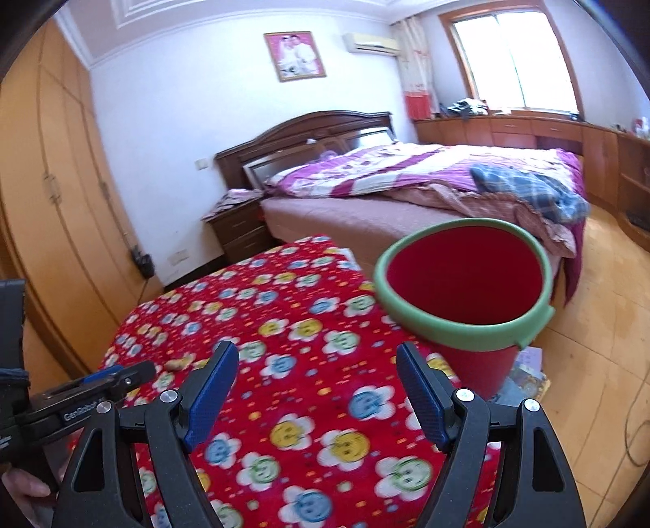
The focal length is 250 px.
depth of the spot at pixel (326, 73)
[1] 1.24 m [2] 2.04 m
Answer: 2
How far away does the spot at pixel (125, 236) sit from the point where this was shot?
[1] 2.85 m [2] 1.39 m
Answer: 2
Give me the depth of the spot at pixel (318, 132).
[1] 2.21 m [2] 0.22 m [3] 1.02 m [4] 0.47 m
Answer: 1
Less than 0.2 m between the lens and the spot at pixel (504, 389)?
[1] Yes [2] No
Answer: 2
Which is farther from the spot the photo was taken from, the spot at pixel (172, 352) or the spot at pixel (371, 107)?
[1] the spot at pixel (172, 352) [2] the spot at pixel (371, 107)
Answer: 2
